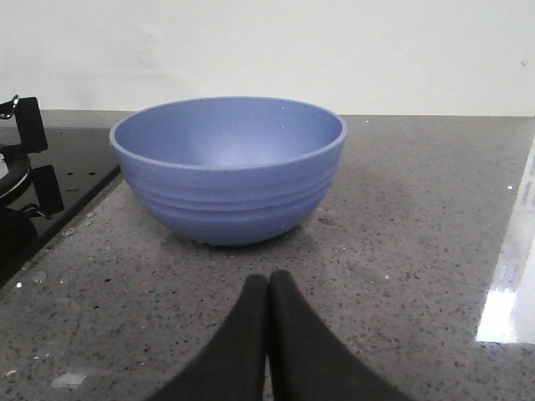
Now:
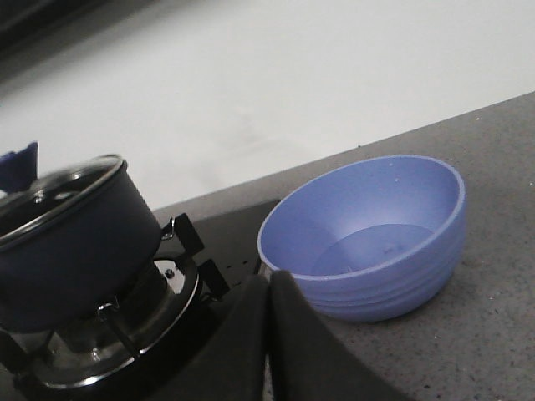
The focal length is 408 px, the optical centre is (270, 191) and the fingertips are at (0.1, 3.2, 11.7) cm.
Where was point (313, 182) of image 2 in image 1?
[197, 100]
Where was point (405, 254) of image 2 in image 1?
[270, 162]
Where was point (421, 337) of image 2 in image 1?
[259, 270]
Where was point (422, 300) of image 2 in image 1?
[273, 231]
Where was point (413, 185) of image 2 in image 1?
[298, 135]
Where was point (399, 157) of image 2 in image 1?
[293, 102]
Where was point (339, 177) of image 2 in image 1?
[226, 105]
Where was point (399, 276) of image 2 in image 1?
[255, 186]
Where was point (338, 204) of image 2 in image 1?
[216, 134]
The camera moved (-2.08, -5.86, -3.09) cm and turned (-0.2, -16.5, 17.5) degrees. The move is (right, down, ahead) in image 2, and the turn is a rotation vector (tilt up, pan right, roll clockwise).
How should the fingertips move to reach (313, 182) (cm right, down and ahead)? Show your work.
In image 1: (197, 100)
Lens distortion: small
Corrected for the turn = (197, 100) rotated by (0.2, 16.5, -17.5) degrees = (290, 108)
Shift in y = 108 - 182 = -74 px
Pixels from centre = 108 - 191 = -83 px
Depth = (focal length * move down - pixels from centre * move ahead) / shift = (408 * (-5.86) - (-83) * (-3.09)) / (-74) = (-2390.88 - 256.47) / (-74) = -2647.35 / (-74) = 35.8 cm
Right of the camera = (x - centre x) * depth / focal length = (313 - 270) * 35.8 / 408 = 3.8 cm
Down from the camera = (y - centre y) * depth / focal length = (182 - 191) * 35.8 / 408 = -0.8 cm
Offset = (right, down, depth) - fingertips = (3.8, -0.8, 35.8) - (0.1, 3.2, 11.7) = (3.7, -4.0, 24.1) cm
If I closed now, would that point be between the fingertips? no
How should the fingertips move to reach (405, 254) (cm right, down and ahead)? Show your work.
In image 1: (270, 162)
Lens distortion: small
Corrected for the turn = (270, 162) rotated by (0.2, 16.5, -17.5) degrees = (379, 142)
Shift in y = 142 - 254 = -112 px
Pixels from centre = 142 - 191 = -49 px
Depth = (focal length * move down - pixels from centre * move ahead) / shift = (408 * (-5.86) - (-49) * (-3.09)) / (-112) = (-2390.88 - 151.41) / (-112) = -2542.29 / (-112) = 22.7 cm
Right of the camera = (x - centre x) * depth / focal length = (405 - 270) * 22.7 / 408 = 7.5 cm
Down from the camera = (y - centre y) * depth / focal length = (254 - 191) * 22.7 / 408 = 3.5 cm
Offset = (right, down, depth) - fingertips = (7.5, 3.5, 22.7) - (0.1, 3.2, 11.7) = (7.4, 0.3, 11.0) cm
If I closed now, would that point be between the fingertips? no
